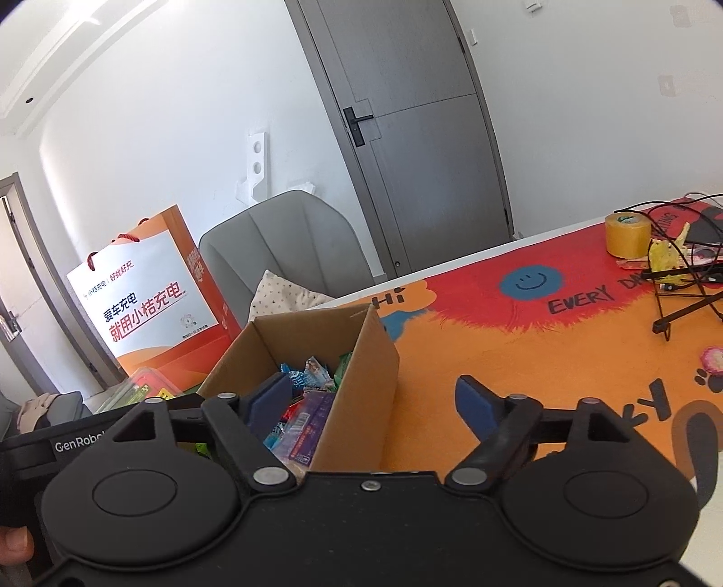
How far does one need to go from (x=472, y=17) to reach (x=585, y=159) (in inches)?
39.32

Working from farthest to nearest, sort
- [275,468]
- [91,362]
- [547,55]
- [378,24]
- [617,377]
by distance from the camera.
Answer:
[91,362] → [378,24] → [547,55] → [617,377] → [275,468]

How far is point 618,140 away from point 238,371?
1.12 meters

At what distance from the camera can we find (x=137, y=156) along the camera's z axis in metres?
1.64

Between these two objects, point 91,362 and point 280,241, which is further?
point 91,362

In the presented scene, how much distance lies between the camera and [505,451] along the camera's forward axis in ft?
0.21

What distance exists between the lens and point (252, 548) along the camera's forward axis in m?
0.04

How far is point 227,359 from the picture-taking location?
33.0 cm

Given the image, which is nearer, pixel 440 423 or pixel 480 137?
pixel 440 423

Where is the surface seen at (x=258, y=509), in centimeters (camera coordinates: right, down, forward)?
(-1.9, 3.6, 4.7)

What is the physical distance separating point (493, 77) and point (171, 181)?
6.395 ft

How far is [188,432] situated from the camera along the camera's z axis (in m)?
0.08

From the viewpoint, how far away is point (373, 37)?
4.756ft

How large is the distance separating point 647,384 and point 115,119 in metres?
2.63

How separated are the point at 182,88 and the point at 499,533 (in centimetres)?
224.3

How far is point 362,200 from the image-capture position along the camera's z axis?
190.2cm

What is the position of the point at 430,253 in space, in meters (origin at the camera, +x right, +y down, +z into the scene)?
(0.369, -0.275, 2.087)

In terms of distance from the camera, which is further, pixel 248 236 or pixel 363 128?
pixel 363 128

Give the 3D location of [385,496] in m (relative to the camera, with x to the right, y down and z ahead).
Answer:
(0.002, 0.035, 0.052)

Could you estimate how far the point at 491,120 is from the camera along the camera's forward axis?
166.8 cm

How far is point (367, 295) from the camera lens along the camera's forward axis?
1.878 ft

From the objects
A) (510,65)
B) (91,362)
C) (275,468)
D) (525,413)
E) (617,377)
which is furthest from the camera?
(91,362)

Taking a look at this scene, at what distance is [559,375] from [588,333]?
2.83 inches
